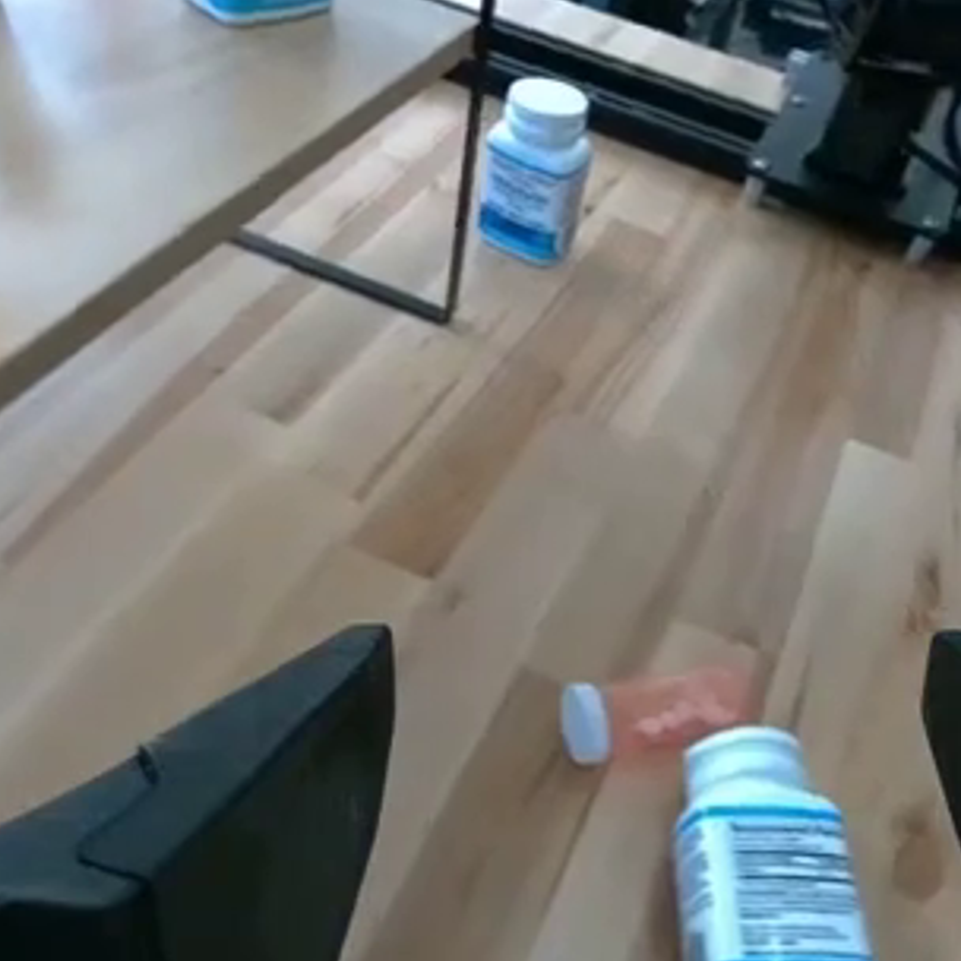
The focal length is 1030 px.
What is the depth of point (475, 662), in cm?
36.9
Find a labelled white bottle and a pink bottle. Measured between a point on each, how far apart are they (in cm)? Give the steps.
Labelled white bottle: at (772, 880), depth ≈ 29.0 cm
Pink bottle: at (662, 703), depth ≈ 35.9 cm
Offset in the image plane ≈ 4.5 cm
Depth offset = 35.9 - 29.0 = 6.9 cm
Straight-line distance = √(offset in the image plane² + depth offset²) = √(4.5² + 6.9²) = 8.2 cm
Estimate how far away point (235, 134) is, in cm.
30.4
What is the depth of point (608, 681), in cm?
37.4
